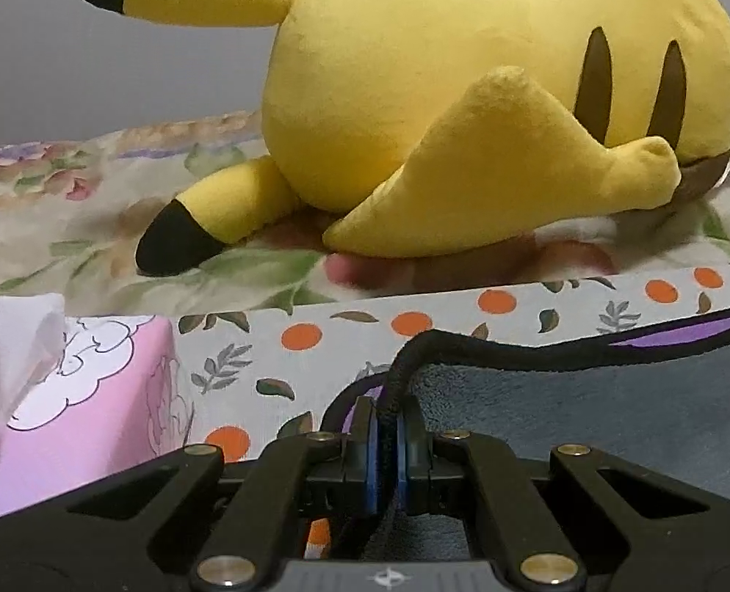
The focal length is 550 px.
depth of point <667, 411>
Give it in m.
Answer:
0.190
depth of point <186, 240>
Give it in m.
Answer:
0.383
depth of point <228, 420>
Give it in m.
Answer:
0.233
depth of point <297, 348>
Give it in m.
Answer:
0.273
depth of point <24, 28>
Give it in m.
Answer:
1.161
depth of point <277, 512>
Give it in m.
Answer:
0.075
